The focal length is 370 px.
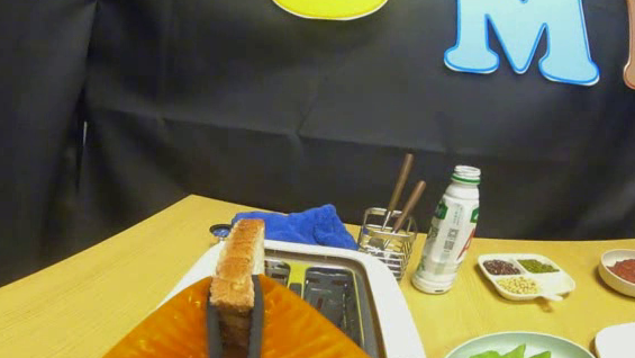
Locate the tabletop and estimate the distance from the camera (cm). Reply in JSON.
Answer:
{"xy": [2, 346], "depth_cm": 22.8}

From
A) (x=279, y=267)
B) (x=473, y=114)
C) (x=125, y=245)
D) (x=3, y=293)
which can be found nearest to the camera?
(x=279, y=267)

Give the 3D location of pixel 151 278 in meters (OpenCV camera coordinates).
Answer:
(-0.211, 0.158, 0.437)

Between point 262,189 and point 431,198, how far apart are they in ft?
1.165

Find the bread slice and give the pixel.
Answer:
(239,267)

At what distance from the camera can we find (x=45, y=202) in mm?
755

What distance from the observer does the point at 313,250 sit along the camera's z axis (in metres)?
0.248

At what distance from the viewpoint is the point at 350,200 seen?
0.755 m

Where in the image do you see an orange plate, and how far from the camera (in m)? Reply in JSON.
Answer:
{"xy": [173, 346], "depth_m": 0.091}

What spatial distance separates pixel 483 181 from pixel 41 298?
774mm

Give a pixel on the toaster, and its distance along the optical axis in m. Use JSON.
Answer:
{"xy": [363, 302], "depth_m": 0.194}

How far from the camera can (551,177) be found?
680 millimetres

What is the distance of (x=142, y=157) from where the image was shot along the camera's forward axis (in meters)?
0.819

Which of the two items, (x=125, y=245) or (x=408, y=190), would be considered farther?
(x=408, y=190)

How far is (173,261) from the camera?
0.495 metres

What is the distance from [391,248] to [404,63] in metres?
0.412

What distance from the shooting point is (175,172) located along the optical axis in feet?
2.666

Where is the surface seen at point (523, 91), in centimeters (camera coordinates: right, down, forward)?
(42.8, -18.0, 64.6)

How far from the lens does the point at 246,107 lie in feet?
2.464

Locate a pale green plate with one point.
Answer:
[577,356]

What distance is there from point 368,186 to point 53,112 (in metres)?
0.763

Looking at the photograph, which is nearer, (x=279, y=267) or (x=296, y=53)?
(x=279, y=267)
